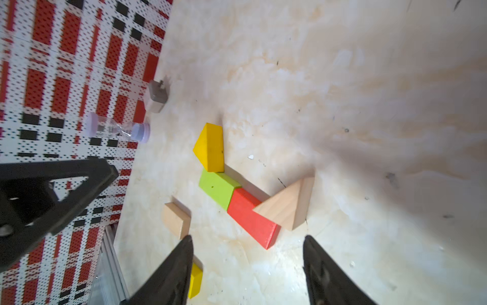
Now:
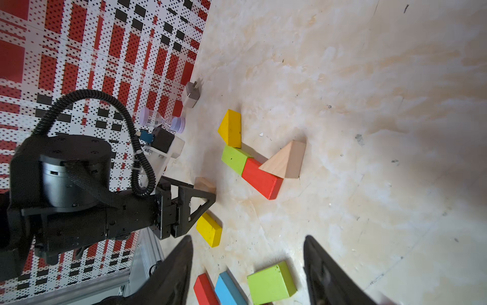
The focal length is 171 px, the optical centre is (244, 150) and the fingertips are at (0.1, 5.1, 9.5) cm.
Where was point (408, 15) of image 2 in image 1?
[458, 17]
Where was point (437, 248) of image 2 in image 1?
out of view
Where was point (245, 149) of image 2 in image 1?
[229, 174]
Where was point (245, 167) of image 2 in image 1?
[232, 201]
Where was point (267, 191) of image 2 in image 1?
[264, 238]
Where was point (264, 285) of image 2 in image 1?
out of view
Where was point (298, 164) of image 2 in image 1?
[305, 205]
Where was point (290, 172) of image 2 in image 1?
[297, 221]
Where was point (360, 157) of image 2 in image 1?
[395, 205]
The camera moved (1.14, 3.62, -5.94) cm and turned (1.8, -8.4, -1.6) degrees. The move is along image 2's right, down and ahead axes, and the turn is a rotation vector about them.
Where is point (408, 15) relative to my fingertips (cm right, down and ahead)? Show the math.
Same point in image 1: (458, 17)
Lens distortion: small
Without the rotation = (458, 17) rotated by (-1.8, 8.4, 1.6) degrees = (534, 3)
Shift in x = 534 - 408 = 126 px
Pixels from centre = 534 - 244 = 290 px
Depth = (focal length * move right - pixels from centre * move ahead) / shift = (171 * 1.14 - 290 * (-5.94)) / 126 = (194.94 - (-1722.6)) / 126 = 1917.54 / 126 = 15.2 cm
Right of the camera ~ 14.6 cm
Down from the camera ~ -11.2 cm
From the fingertips = (right, down, depth) - fingertips = (14.6, -11.2, 15.2) - (0.1, 5.1, 9.5) = (14.5, -16.3, 5.7) cm
Is that point where the fingertips would close? no
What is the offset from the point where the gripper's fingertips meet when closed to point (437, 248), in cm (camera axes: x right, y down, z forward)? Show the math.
Same point in image 1: out of view, so can't triangulate
Depth ~ 12.1 cm
Right of the camera ~ 13.7 cm
Down from the camera ~ 6.5 cm
From the fingertips = (right, down, depth) - fingertips = (13.7, 6.5, 12.1) - (0.1, 5.1, 9.5) = (13.6, 1.4, 2.6) cm
Is that point where the fingertips would close? no
